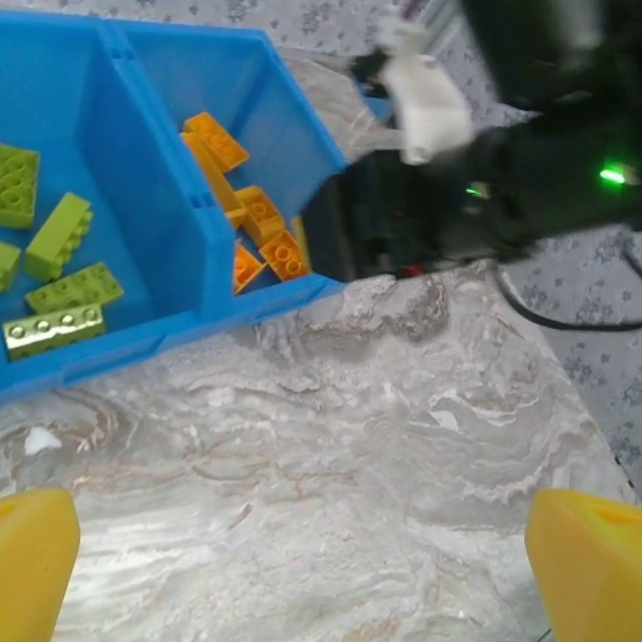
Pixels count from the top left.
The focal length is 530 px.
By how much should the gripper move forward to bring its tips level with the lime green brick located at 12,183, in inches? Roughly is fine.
Roughly 13 inches.
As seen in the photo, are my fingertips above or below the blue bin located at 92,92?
Below.
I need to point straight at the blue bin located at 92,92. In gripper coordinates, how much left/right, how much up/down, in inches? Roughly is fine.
7 inches left, then 2 inches up.
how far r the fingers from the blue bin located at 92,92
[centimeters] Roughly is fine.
Roughly 42 centimeters.
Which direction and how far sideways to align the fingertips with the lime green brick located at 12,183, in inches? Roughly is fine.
9 inches left.
